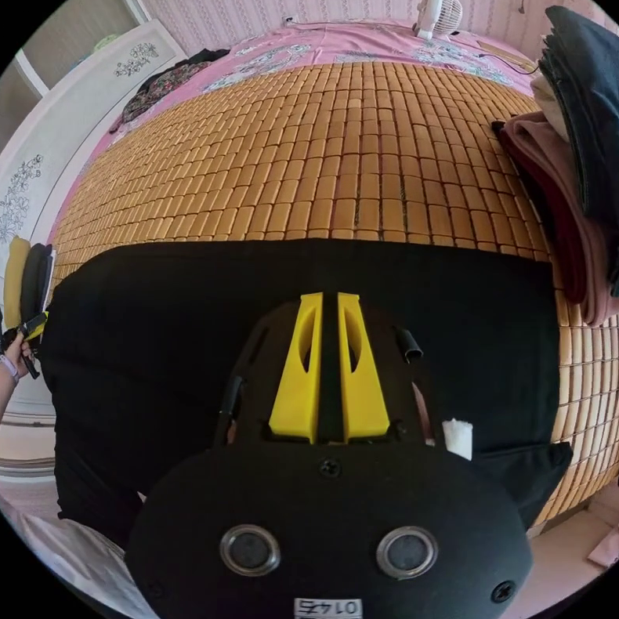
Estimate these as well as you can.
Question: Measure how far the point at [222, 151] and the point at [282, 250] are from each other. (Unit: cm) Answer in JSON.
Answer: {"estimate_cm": 25.1}

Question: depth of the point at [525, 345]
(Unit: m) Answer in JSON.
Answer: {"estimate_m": 0.135}

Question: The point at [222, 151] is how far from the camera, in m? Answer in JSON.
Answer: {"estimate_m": 0.297}

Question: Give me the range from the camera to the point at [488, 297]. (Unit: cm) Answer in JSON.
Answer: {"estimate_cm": 15.3}

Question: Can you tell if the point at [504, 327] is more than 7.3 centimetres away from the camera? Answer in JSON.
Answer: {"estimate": true}

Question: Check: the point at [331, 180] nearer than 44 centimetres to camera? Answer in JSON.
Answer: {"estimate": true}

